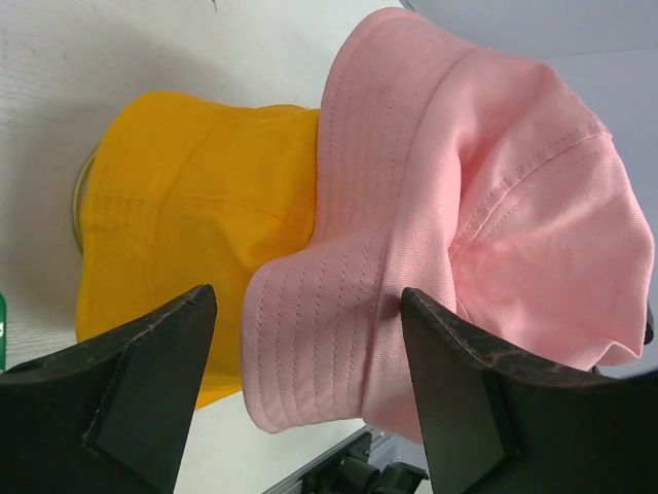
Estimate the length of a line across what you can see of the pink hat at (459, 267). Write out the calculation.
Actual size ≈ 14.3 cm
Edges: (317, 213), (643, 337)
Size in pixels = √((643 − 317)² + (337 − 213)²) = 349 px
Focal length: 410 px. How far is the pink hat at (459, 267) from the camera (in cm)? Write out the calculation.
Depth = focal length × actual size / size in pixels = 410 × 14.3 / 349 = 16.8 cm
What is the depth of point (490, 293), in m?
0.17
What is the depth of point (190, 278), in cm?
19.6
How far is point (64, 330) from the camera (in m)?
0.29
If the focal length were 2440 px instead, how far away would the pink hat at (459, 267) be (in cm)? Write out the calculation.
Depth = focal length × actual size / size in pixels = 2440 × 14.3 / 349 = 100.0 cm
